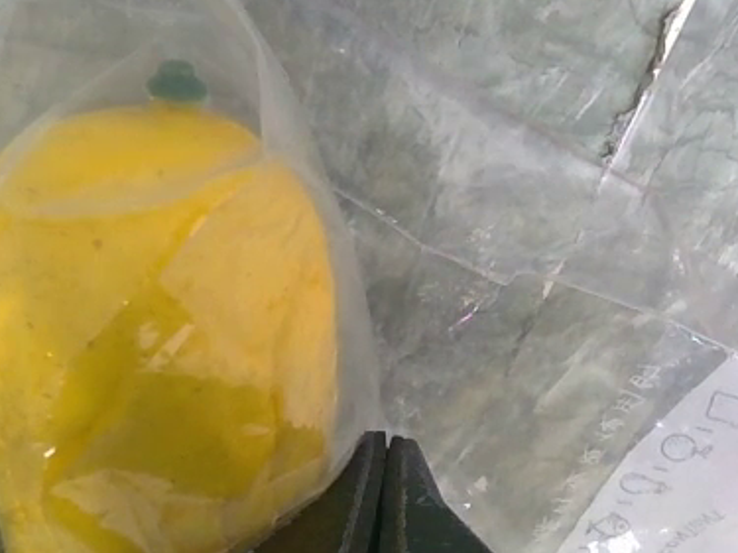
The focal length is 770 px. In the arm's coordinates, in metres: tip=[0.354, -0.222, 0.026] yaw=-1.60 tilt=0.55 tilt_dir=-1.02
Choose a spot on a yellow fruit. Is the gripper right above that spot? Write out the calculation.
Yellow fruit: pixel (146, 278)
Going straight down, the gripper lands at: (365, 416)
Offset right in the picture: about -0.040 m
Offset up in the picture: about 0.055 m
Picture right, in the arm's axes = (cos(yaw), sin(yaw)) = (cos(-1.60), sin(-1.60)) = (-0.029, -1.000)
Picture up, in the arm's axes = (-sin(yaw), cos(yaw)) = (1.000, -0.029)
Move = offset right * picture right + offset up * picture up = -0.040 * (-0.029, -1.000) + 0.055 * (1.000, -0.029) = (0.056, 0.038) m
Goal = tip + move = (0.354, -0.222) + (0.056, 0.038) = (0.410, -0.184) m
Length of the move = sqrt(0.056^2 + 0.038^2) = 0.068 m
Lined up (within 0.02 m)? 0.068 >= 0.02, so no
